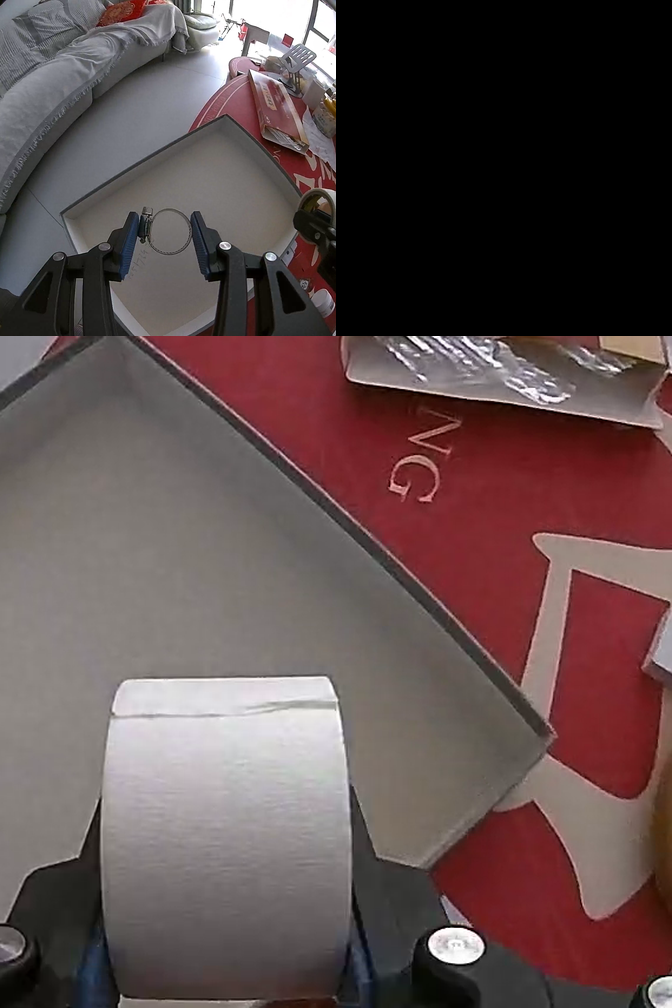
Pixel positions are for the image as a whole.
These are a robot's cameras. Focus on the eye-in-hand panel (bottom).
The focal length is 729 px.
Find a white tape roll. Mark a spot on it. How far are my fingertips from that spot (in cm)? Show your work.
Where the fingertips would meet: at (235, 824), depth: about 12.9 cm
White tape roll: at (222, 830), depth: about 8.6 cm
Forward = object depth - fingertip depth = 8.6 - 12.9 = -4.3 cm
Right of the fingertips: about -0.2 cm
Down from the fingertips: about -1.1 cm
Distance = sqrt(forward^2 + right^2 + down^2) = sqrt((-4.3)^2 + (-0.2)^2 + (-1.1)^2) = 4.4 cm
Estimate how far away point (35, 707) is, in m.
0.229
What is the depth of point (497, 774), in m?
0.188
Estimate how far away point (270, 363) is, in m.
0.272
